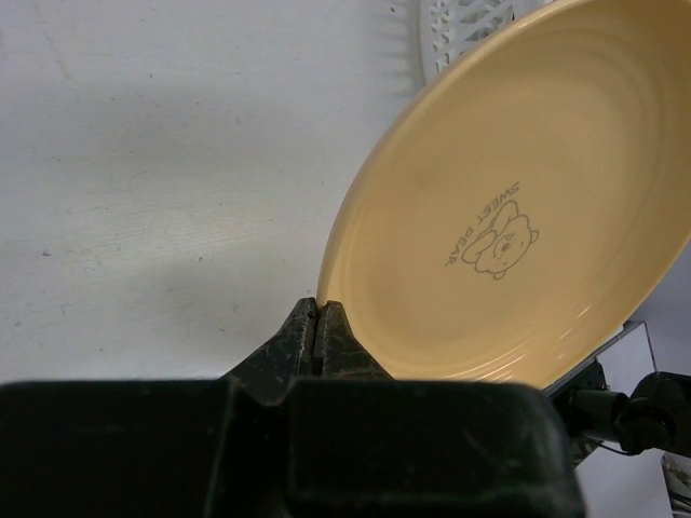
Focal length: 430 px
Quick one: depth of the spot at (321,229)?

Maybe 37.5cm.

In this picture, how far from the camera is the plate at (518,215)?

Roughly 18.7cm from the viewpoint.

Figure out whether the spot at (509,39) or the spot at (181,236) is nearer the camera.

The spot at (509,39) is nearer.

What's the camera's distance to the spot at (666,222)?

It's roughly 20.7cm from the lens.

